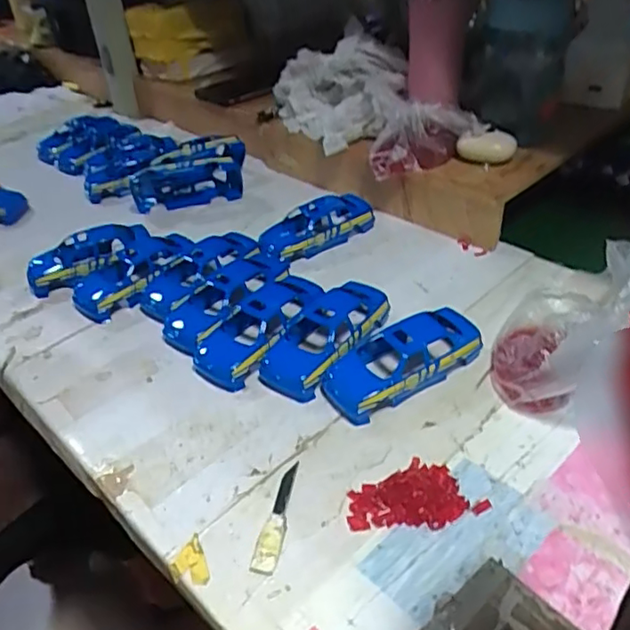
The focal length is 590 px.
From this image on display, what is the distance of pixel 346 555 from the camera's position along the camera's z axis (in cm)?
35.6

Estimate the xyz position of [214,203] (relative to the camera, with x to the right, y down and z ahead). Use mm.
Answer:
(-122, -136, 724)

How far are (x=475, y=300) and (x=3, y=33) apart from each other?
1150 mm

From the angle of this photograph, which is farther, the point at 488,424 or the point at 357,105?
the point at 357,105

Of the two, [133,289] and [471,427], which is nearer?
[471,427]

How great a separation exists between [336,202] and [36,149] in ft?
1.780

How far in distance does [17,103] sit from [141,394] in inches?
34.19

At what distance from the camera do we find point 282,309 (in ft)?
1.718

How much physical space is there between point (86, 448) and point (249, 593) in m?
0.178

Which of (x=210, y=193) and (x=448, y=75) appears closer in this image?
(x=448, y=75)

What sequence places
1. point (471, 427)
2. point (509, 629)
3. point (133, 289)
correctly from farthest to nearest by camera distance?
1. point (133, 289)
2. point (471, 427)
3. point (509, 629)

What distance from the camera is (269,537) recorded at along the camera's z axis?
364 millimetres

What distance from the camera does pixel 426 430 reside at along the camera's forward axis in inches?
16.67

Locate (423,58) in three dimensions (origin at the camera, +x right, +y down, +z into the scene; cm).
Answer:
(12.0, -28.4, 65.9)

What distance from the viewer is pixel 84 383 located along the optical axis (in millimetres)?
492

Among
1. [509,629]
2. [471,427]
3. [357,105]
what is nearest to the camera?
[509,629]

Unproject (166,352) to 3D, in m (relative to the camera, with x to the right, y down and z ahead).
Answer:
(-0.129, 0.033, 0.517)

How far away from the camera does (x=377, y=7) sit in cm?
85.9

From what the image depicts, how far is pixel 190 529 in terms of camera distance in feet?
1.238

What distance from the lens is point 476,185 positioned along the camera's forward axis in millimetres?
567

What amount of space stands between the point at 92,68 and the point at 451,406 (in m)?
0.895

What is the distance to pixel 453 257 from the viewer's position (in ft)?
1.919

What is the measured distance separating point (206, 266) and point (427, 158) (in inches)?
9.79
